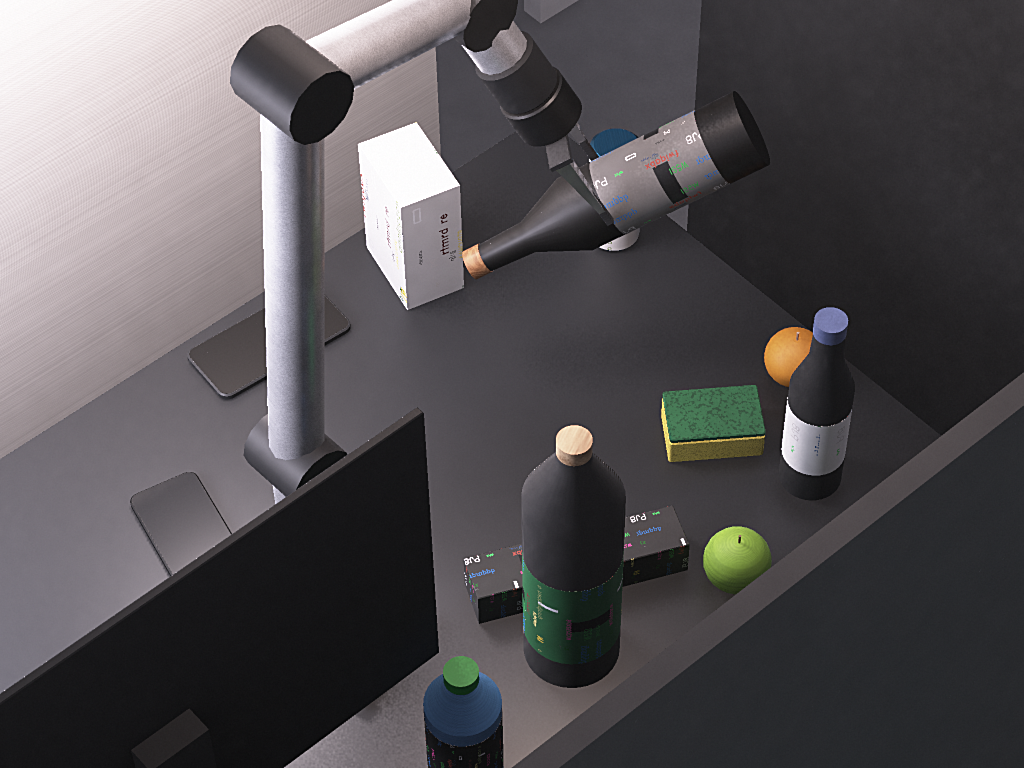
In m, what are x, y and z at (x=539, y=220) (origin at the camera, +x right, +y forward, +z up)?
(0.026, 2.337, 0.153)

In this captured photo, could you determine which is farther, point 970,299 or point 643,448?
point 970,299

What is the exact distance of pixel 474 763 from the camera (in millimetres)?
2124

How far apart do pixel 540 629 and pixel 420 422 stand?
362 mm

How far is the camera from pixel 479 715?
2.085 metres

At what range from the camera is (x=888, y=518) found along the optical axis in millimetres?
1708

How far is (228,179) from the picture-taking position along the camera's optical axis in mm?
2720

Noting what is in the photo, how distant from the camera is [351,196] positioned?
9.503 feet

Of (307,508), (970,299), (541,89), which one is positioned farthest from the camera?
(970,299)

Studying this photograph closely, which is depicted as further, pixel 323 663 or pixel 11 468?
pixel 11 468

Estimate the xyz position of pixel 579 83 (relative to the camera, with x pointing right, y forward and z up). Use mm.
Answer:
(110, 4069, 491)

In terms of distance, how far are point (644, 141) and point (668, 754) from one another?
0.775 meters

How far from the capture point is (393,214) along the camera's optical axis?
244.0 cm

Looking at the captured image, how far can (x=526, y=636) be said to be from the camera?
223.1 centimetres

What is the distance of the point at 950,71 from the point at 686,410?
18.00 inches

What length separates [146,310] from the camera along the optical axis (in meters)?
2.762

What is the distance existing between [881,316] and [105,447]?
94.2 centimetres
